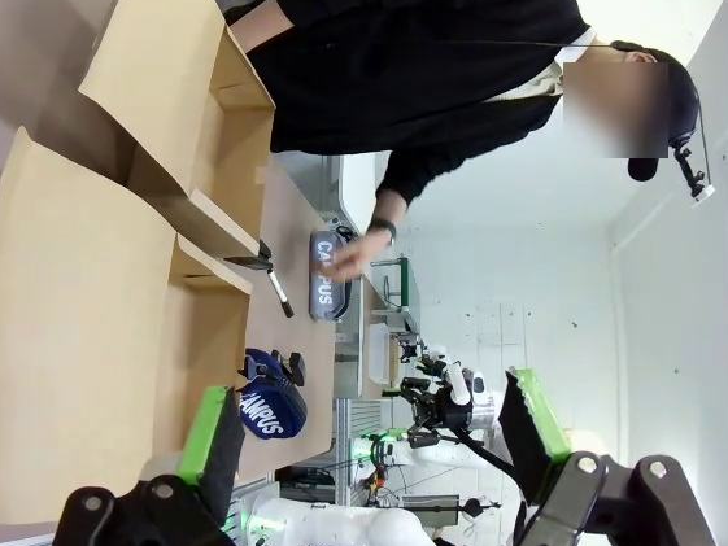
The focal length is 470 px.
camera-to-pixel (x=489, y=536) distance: 9.9 ft
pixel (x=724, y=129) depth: 6.5 ft
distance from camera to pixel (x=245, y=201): 2.0 ft
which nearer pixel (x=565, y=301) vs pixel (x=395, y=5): Pixel (x=395, y=5)
